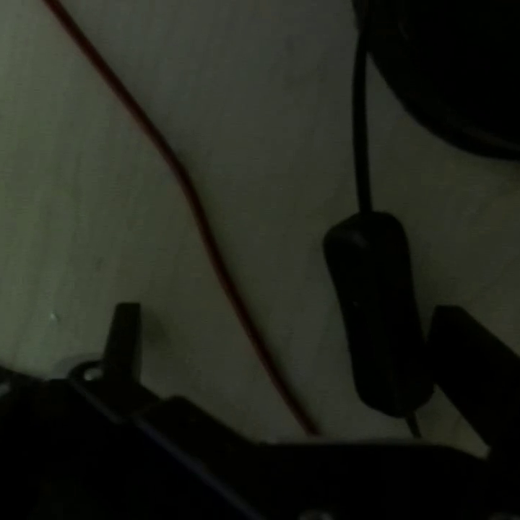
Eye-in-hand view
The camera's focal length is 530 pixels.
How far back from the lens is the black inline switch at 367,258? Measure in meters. 0.141 m
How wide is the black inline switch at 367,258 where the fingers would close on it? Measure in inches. 0.8 in
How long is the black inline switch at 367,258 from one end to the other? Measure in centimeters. 6.0 cm
